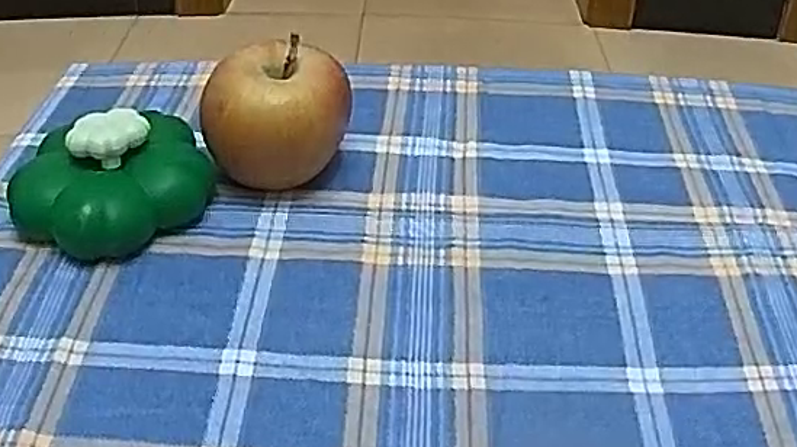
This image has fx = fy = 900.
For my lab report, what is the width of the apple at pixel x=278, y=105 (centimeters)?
7 cm
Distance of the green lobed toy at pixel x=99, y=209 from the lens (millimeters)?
344 mm
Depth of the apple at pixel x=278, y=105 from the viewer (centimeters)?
37 cm
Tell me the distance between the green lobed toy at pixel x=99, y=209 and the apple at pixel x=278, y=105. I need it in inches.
3 in
